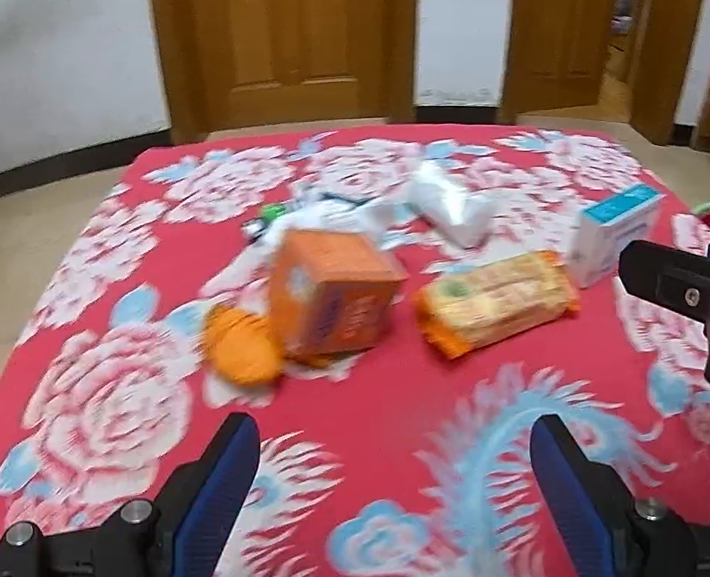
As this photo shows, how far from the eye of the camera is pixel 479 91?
5.334 feet

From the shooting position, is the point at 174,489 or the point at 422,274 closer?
the point at 174,489

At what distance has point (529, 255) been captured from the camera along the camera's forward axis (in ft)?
0.839

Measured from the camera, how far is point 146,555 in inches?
2.58

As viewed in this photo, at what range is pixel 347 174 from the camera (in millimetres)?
375

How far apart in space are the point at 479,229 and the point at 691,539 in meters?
0.245

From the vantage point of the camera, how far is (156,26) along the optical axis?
133.6cm

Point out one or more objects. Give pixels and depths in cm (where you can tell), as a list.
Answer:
- biscuit pack (497, 302): 22.2 cm
- orange box (333, 293): 19.5 cm
- red flowered tablecloth (376, 447): 18.8 cm
- white-blue box (618, 234)
- orange round packet (242, 350): 20.5 cm
- white pouch (450, 205): 28.8 cm

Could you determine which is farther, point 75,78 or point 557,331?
point 75,78

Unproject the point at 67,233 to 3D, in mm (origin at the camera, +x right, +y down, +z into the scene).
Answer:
(-1027, -199, 1353)

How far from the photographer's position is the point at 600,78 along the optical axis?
79.90 inches

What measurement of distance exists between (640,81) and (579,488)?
250.0cm

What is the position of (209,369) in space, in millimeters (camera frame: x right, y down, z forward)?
(-76, 41, 225)

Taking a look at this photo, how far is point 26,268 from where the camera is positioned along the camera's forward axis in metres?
1.221

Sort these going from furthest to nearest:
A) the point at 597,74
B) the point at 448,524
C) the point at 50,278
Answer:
the point at 597,74
the point at 50,278
the point at 448,524

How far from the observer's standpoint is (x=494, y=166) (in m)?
0.382

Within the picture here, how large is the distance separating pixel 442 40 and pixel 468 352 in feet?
5.241

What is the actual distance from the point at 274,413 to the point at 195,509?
0.127 meters
